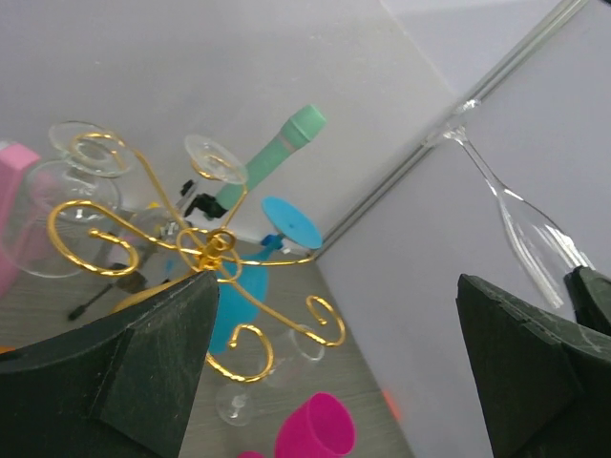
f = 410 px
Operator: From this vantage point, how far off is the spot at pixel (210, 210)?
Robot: The spot at pixel (210, 210) has a depth from the camera of 61.9 centimeters.
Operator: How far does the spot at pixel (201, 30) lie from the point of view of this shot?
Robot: From the lens, the spot at pixel (201, 30) is about 64.4 centimeters away.
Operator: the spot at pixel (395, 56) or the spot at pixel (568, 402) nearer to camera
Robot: Of the spot at pixel (395, 56) and the spot at pixel (568, 402), the shallower in depth is the spot at pixel (568, 402).
